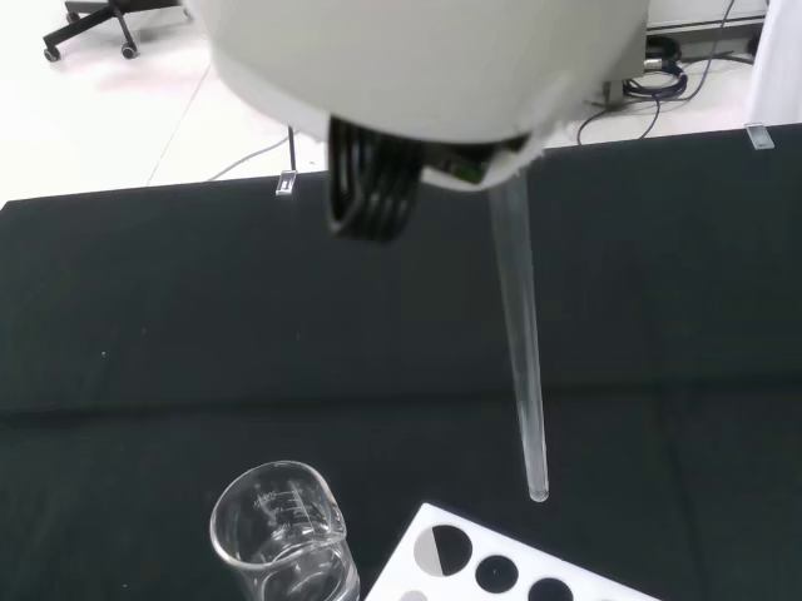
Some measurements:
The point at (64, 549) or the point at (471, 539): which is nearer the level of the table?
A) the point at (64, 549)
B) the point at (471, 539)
A
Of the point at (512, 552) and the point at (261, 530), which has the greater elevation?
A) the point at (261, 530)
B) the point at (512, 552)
B
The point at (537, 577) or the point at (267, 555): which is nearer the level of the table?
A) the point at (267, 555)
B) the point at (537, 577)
A
